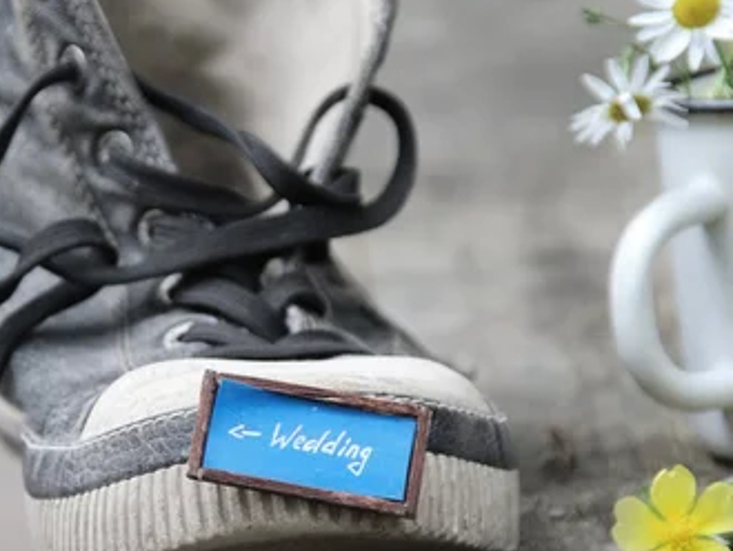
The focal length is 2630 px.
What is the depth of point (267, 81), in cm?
71.4
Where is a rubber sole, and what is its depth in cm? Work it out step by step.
Pixel: (263, 527)
Endpoints: (36, 541), (516, 514)
Span in the image = sqrt((516 - 36)^2 + (541 - 514)^2) = 481 px
Actual span: about 10.1 cm
Depth = focal length * actual span / span in the image = 2630 * 10.1 / 481 = 55.2 cm
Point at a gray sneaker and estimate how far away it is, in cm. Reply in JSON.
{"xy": [178, 185], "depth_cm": 65.5}
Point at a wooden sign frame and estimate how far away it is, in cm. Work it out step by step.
Pixel: (316, 398)
Endpoints: (196, 425), (423, 461)
Span in the image = sqrt((423 - 196)^2 + (461 - 425)^2) = 230 px
Actual span: about 4.7 cm
Depth = focal length * actual span / span in the image = 2630 * 4.7 / 230 = 53.7 cm
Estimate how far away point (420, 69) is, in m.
1.161
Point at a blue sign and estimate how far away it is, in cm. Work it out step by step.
Pixel: (309, 443)
Endpoints: (207, 427), (412, 461)
Span in the image = sqrt((412 - 207)^2 + (461 - 427)^2) = 208 px
Actual span: about 4.3 cm
Depth = focal length * actual span / span in the image = 2630 * 4.3 / 208 = 54.4 cm
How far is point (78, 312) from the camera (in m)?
0.650
